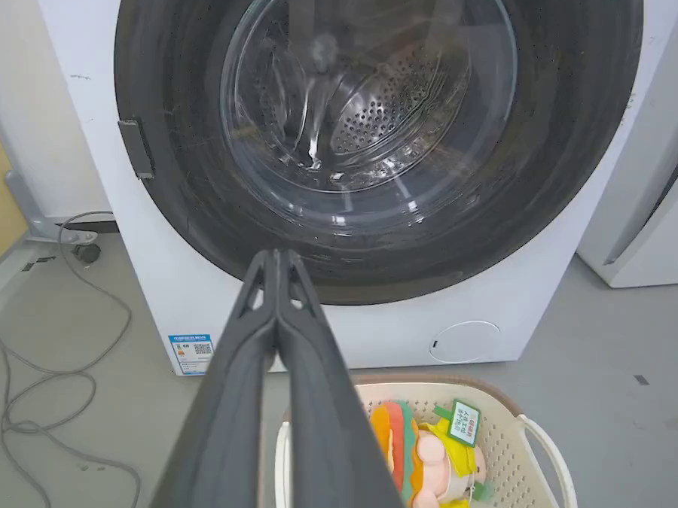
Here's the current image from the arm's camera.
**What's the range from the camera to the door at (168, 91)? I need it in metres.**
0.326 metres

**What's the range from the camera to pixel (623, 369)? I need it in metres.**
0.721 metres

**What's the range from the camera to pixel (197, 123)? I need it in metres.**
0.364 metres

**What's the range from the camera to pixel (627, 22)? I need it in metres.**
0.324 metres

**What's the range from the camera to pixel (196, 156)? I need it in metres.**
0.378 metres

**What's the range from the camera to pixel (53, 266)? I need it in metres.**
0.906 metres

